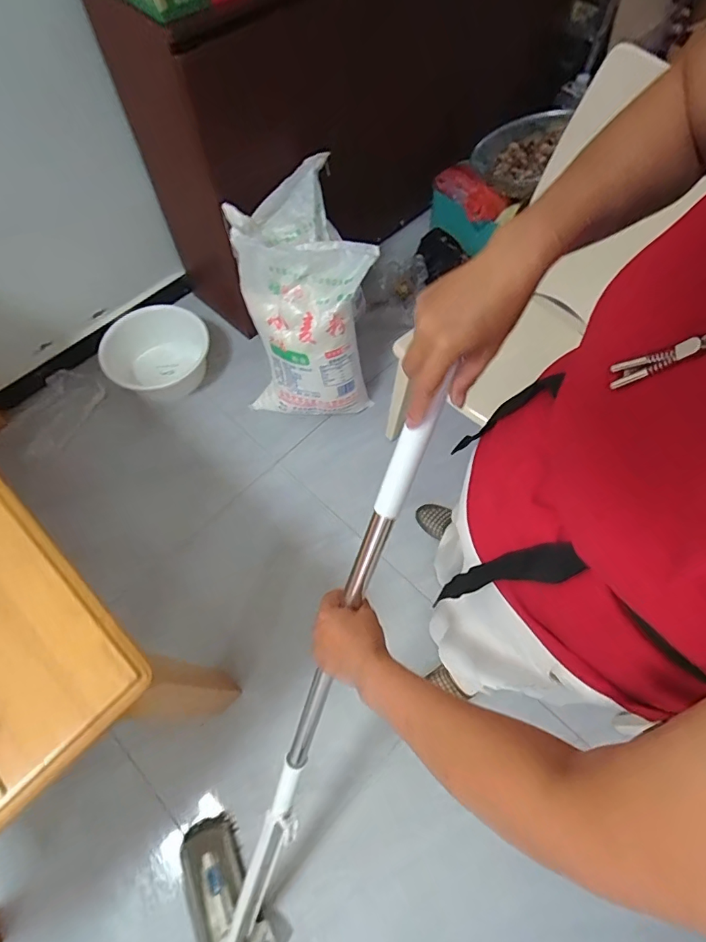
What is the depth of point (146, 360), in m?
1.541
